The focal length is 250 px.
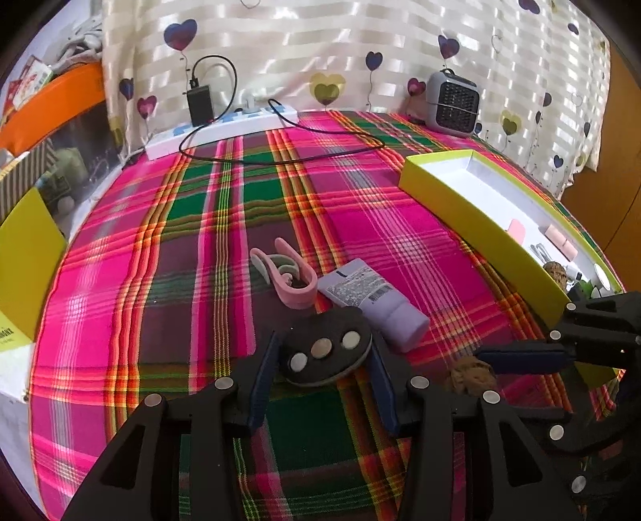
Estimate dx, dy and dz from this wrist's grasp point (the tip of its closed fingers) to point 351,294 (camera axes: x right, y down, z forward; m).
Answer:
(0.017, -0.023, 0.004)

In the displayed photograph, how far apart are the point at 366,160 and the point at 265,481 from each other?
305 mm

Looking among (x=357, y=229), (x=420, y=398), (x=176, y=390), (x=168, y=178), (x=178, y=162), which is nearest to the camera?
(x=420, y=398)

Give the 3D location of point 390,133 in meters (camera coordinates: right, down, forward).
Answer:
(0.115, -0.231, 0.351)

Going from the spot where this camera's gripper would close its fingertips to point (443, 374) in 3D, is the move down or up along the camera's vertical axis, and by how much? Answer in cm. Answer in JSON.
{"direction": "down", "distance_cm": 2.1}

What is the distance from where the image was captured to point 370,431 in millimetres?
99

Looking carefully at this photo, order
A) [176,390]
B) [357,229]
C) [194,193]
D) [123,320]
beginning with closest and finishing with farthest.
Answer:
1. [176,390]
2. [123,320]
3. [357,229]
4. [194,193]

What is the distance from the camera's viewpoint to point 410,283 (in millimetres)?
155

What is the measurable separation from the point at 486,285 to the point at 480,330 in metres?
0.042

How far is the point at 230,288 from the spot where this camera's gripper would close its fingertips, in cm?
6.4

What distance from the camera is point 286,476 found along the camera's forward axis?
0.083 metres

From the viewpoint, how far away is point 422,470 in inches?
1.61

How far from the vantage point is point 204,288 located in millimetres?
148

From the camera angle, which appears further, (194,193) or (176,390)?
(194,193)

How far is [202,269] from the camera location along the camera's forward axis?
0.157m

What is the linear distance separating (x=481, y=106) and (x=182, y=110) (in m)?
0.683

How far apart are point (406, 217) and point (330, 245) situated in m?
0.078

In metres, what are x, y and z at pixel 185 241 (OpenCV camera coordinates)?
(-0.107, -0.026, 0.175)

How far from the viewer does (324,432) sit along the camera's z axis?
98mm

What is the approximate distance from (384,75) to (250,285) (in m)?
0.499

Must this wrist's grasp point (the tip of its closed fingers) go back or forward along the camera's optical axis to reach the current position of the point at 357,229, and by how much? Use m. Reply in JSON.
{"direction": "forward", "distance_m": 0.057}

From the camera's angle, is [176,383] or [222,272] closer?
[176,383]

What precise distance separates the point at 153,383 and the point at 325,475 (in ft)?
0.337

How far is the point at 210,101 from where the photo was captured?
0.288m

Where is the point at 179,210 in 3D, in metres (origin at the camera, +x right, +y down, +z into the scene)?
(-0.133, -0.059, 0.201)

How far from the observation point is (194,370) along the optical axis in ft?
0.372

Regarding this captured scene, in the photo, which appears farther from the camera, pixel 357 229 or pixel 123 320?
pixel 357 229
